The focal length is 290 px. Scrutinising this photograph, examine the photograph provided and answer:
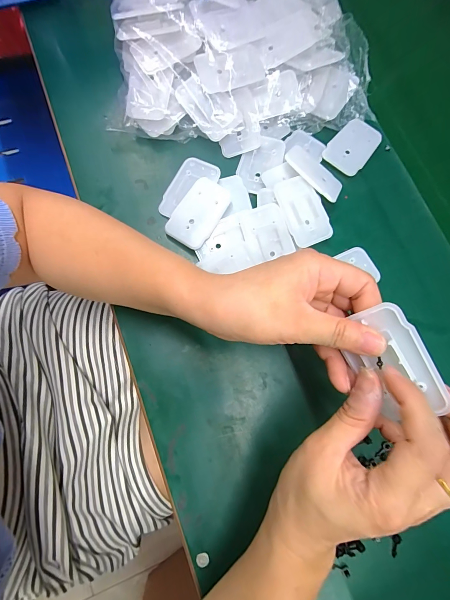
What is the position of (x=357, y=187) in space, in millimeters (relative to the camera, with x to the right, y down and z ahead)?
(145, -123, 321)

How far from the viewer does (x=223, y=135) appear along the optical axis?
314 millimetres

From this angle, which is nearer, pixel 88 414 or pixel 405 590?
pixel 405 590

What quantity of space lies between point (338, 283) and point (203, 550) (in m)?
0.238

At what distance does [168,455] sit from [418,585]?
231 millimetres

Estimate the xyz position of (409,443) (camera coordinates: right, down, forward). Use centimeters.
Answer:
(8.9, 7.0, 14.2)

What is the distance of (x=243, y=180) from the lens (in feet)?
1.012

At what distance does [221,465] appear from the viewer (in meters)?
0.252

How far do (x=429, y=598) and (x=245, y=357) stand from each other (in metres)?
0.243

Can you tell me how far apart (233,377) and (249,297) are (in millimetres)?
124

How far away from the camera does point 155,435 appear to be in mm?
255

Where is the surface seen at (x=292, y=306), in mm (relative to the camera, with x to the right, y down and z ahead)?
(38, 4, 166)

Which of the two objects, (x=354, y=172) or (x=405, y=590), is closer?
(x=405, y=590)

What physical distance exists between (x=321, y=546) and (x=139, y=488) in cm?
21.5

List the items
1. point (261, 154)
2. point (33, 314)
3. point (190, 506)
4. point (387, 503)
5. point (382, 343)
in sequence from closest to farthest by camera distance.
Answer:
point (387, 503) < point (382, 343) < point (190, 506) < point (261, 154) < point (33, 314)

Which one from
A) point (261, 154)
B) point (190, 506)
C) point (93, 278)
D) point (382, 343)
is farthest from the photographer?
point (261, 154)

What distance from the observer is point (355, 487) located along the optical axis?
0.153 meters

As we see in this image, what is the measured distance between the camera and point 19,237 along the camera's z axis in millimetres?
221

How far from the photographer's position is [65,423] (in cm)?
34.1

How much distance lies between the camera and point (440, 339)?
0.944 ft

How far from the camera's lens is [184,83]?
31.1 centimetres

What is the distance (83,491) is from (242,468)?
0.193 metres

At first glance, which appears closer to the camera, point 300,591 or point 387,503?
point 387,503
